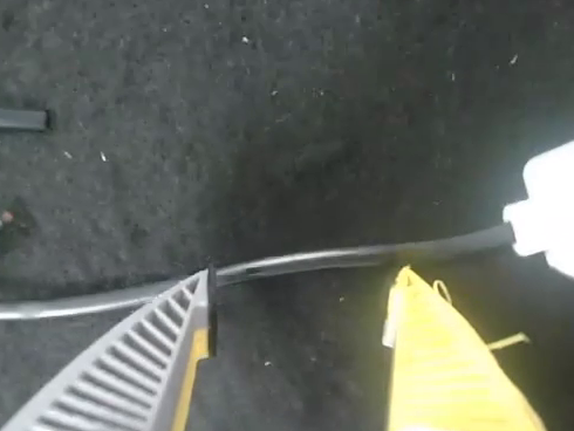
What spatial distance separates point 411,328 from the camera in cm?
10.7

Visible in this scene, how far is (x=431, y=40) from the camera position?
128 mm

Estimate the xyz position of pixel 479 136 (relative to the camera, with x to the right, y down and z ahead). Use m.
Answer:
(0.046, -0.019, 0.129)

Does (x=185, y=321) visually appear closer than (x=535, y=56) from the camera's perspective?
Yes

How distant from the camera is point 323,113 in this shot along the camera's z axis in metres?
0.13

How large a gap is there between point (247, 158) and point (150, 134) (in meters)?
0.03

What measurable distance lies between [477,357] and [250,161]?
2.64 inches

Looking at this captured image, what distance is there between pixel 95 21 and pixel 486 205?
10.5 centimetres

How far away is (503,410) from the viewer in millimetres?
86

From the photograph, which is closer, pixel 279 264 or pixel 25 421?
pixel 25 421

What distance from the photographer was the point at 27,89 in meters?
0.13

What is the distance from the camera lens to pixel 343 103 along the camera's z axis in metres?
0.13

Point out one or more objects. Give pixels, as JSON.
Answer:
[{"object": "black cord", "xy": [354, 258]}]

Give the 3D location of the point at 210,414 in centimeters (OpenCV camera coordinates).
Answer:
(-2.0, 5.1, 13.8)

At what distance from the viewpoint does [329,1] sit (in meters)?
0.13

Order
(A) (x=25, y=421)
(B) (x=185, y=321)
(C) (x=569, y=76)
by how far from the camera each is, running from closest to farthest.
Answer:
(A) (x=25, y=421) → (B) (x=185, y=321) → (C) (x=569, y=76)

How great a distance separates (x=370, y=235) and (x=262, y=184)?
2.9cm

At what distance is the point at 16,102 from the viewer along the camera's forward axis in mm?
132
